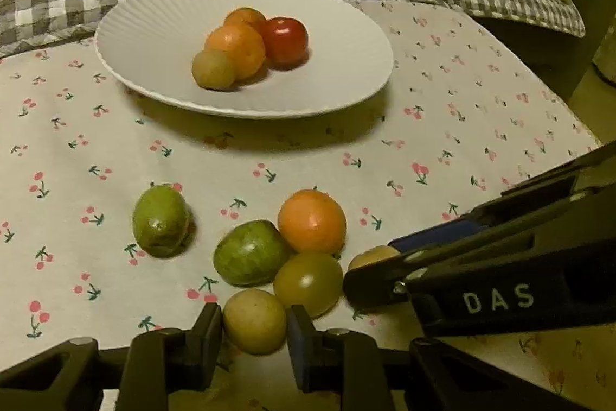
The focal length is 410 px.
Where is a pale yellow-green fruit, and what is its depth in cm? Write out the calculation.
Location: (255, 321)
Endpoints: (254, 288), (254, 355)
Size in pixels = 355 - 288 = 67 px
Real size: about 2.6 cm
Depth = focal length * real size / size in pixels = 410 * 2.6 / 67 = 15.9 cm
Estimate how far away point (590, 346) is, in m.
0.175
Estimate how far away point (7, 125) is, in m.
0.236
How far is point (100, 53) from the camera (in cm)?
22.6
